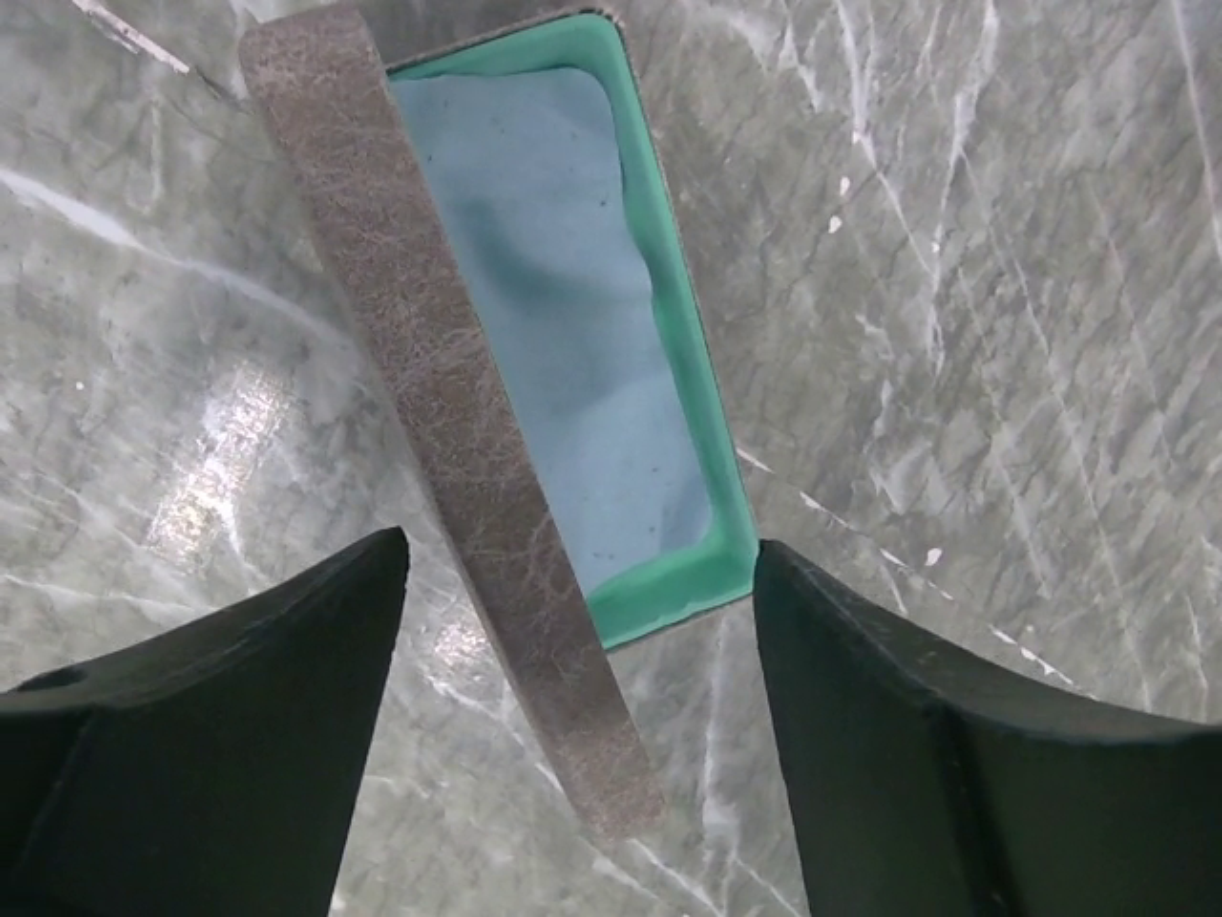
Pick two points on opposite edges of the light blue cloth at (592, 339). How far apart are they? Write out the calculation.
Real size ≈ 13.5 cm
Endpoints: (493, 78), (672, 551)
Size in pixels = √((672 − 493)² + (551 − 78)²) = 506 px
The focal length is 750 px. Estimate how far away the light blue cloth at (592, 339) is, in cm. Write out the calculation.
Distance = focal length × real size ÷ size in pixels = 750 × 13.5 ÷ 506 = 20.0 cm
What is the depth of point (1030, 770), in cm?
5.3
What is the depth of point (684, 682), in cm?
24.9
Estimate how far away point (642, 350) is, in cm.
20.5
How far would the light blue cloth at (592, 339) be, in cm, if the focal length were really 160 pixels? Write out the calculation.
Distance = focal length × real size ÷ size in pixels = 160 × 13.5 ÷ 506 = 4.3 cm
